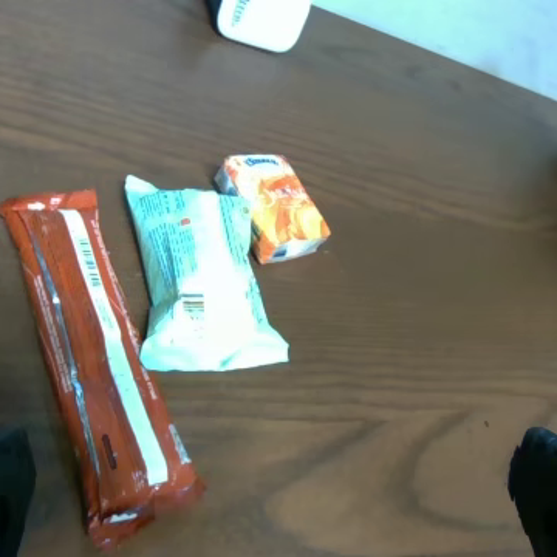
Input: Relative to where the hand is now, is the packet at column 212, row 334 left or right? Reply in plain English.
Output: Left!
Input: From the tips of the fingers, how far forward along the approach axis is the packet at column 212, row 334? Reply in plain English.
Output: Around 0.141m to go.
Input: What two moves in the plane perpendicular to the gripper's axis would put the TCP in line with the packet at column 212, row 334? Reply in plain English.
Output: It's 0.027m to the left and 0.062m down.
